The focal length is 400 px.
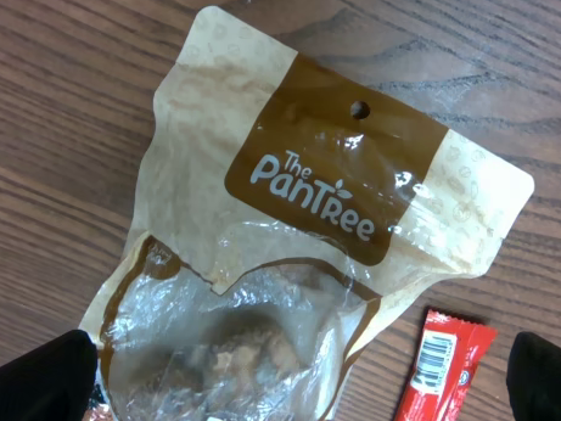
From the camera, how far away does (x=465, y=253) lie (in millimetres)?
157

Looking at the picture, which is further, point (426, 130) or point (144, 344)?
point (144, 344)

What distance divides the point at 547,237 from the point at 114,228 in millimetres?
203

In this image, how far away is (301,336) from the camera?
0.596ft

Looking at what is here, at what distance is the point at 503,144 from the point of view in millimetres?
166

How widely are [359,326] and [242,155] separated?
101 mm

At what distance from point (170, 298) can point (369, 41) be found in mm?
144

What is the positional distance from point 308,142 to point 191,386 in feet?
0.40

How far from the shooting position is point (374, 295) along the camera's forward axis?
0.16m

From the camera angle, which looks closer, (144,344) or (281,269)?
(281,269)

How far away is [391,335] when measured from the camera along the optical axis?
0.20 metres

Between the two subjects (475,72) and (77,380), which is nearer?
(77,380)

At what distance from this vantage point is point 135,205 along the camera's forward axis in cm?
18.6

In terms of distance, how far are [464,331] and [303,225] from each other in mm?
99

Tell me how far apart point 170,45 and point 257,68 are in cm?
3.9

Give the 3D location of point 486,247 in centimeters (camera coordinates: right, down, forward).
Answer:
(8.5, 1.5, 15.9)

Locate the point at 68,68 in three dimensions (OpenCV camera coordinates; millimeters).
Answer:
(-92, -62, 175)

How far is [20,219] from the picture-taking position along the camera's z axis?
19.7 cm

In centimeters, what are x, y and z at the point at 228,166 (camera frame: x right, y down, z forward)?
(-2.0, -1.7, 15.6)

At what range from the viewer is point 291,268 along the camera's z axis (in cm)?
16.7

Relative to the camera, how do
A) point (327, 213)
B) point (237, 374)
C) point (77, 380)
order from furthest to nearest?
1. point (237, 374)
2. point (327, 213)
3. point (77, 380)

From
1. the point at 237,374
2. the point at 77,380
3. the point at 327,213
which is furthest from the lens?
the point at 237,374

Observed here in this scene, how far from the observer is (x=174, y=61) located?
6.65 inches
